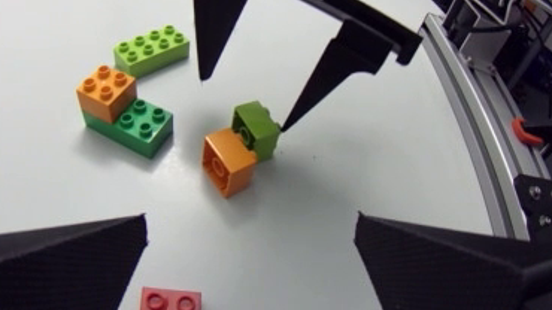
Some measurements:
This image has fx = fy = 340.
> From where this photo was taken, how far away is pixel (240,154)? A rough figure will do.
0.21 m
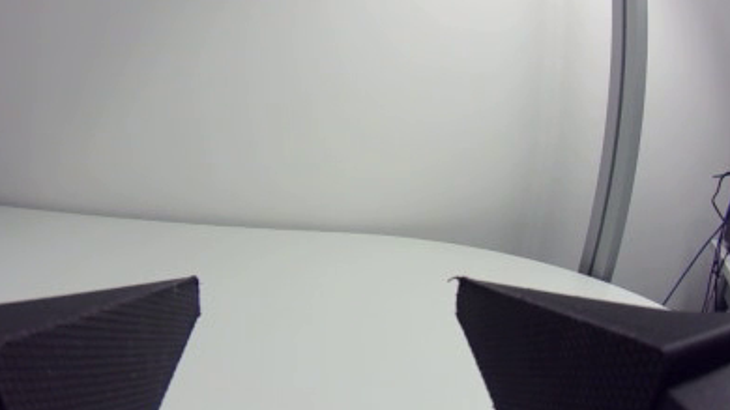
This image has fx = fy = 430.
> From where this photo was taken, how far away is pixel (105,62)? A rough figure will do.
0.65 m
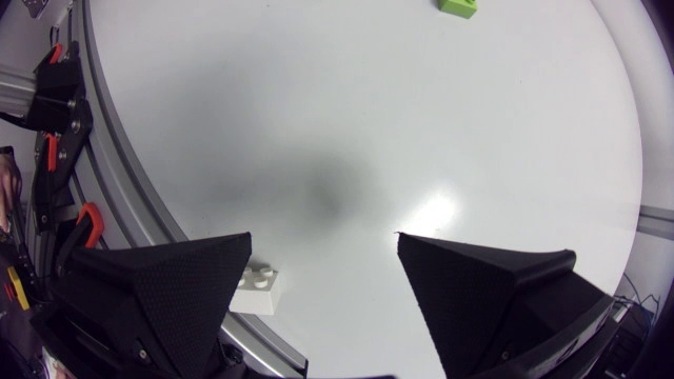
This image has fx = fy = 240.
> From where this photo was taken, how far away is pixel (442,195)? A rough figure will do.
0.16 m
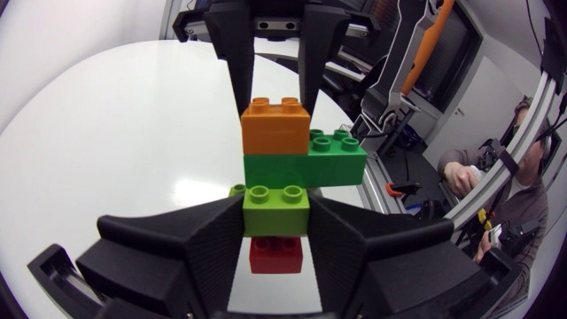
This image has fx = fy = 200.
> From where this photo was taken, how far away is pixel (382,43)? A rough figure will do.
1.61 m
